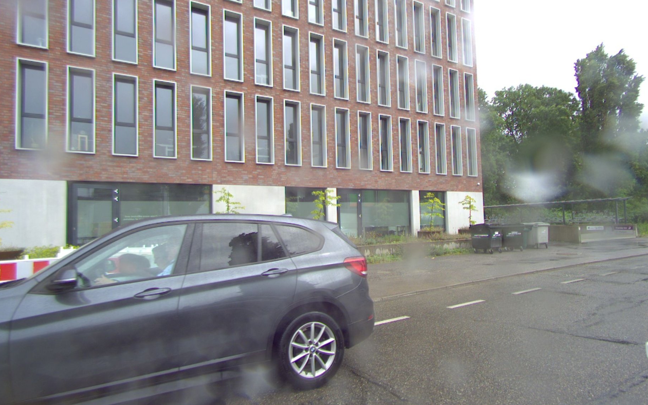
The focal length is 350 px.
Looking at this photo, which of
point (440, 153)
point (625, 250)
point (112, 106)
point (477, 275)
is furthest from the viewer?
point (440, 153)

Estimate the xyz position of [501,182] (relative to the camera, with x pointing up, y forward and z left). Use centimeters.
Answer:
(289, 5286, -2671)

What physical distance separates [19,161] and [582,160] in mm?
70086

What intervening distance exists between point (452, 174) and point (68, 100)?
1909 centimetres

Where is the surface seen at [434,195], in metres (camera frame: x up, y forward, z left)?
(0.32, 17.49, -5.53)

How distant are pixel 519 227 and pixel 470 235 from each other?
261 centimetres

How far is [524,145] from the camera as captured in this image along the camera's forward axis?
5302cm

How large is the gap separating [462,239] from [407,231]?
2.69 metres

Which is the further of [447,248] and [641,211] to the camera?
[641,211]

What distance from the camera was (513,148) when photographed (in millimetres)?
55369

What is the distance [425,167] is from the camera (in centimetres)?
2024

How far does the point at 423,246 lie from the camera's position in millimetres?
15321

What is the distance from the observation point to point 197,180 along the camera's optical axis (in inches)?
557

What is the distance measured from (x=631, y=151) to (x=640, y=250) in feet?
221

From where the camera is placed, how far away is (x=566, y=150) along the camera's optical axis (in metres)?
63.3

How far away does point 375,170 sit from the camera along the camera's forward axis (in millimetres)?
18457

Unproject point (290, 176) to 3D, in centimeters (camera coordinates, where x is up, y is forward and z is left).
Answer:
(113, 1614, 153)

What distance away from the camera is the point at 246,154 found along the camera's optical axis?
49.7 feet

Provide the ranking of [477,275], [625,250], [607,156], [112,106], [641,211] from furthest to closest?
[641,211]
[607,156]
[625,250]
[112,106]
[477,275]

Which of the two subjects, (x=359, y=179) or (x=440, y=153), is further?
(x=440, y=153)

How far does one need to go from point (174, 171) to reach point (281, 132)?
4864 mm

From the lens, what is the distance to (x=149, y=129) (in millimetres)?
13376

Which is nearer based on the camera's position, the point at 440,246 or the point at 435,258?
the point at 435,258
